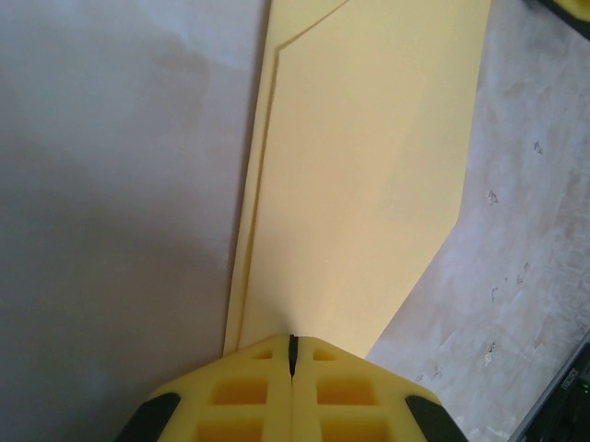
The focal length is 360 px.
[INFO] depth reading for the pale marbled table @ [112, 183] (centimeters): 6
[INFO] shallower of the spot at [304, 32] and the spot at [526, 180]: spot at [304, 32]
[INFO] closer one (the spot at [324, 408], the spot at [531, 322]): spot at [324, 408]
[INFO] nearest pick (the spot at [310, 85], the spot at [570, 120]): spot at [310, 85]
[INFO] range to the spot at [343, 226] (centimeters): 10
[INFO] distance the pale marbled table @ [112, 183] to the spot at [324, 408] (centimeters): 5
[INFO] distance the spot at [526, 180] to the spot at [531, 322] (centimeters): 12
